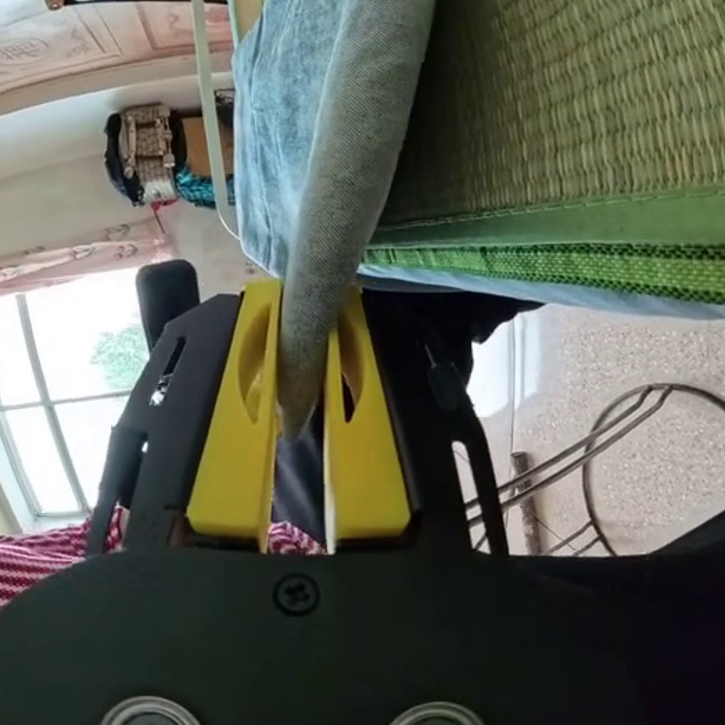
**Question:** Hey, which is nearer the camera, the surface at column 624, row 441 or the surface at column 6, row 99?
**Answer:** Of the surface at column 624, row 441 and the surface at column 6, row 99, nearest the camera position is the surface at column 624, row 441.

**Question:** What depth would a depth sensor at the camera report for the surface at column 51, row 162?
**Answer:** Relative to the camera, the surface at column 51, row 162 sits at a depth of 2.41 meters.

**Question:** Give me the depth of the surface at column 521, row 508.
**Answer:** The distance between the lens and the surface at column 521, row 508 is 1.23 meters.

